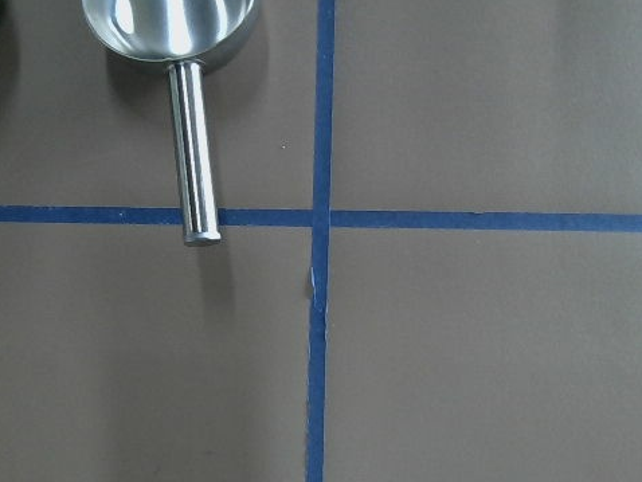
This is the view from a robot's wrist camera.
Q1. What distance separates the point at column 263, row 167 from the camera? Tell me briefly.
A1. Depth: 363 mm.

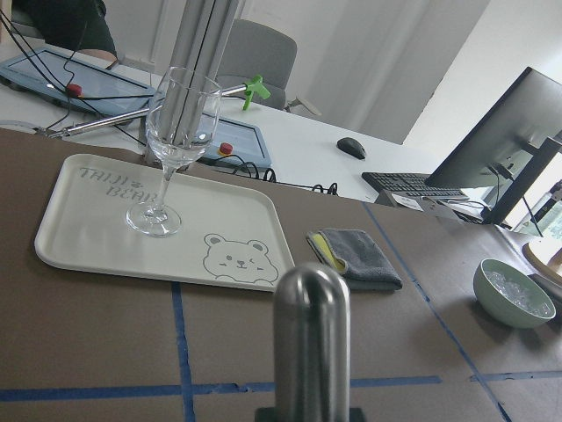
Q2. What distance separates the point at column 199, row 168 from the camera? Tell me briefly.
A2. Depth: 688 mm.

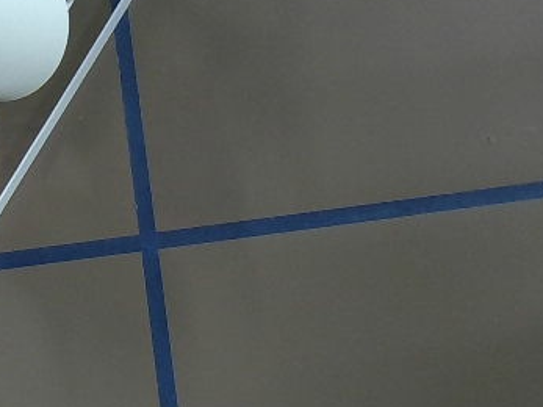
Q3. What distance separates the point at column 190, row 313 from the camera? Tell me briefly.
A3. Depth: 412 mm.

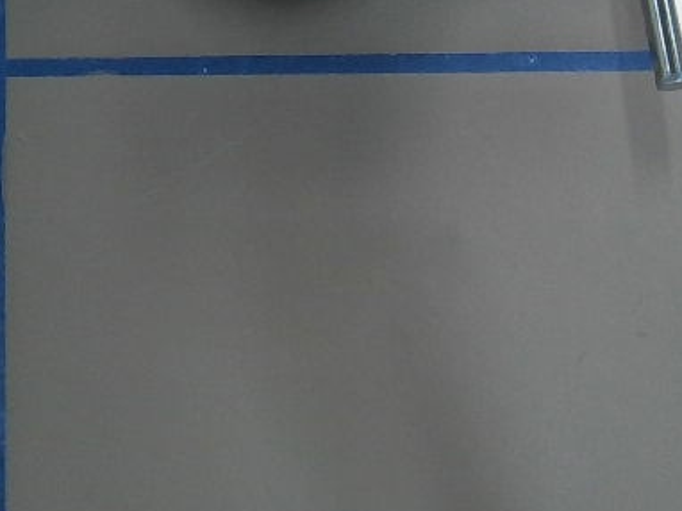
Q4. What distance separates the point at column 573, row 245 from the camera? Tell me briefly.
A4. Depth: 410 mm.

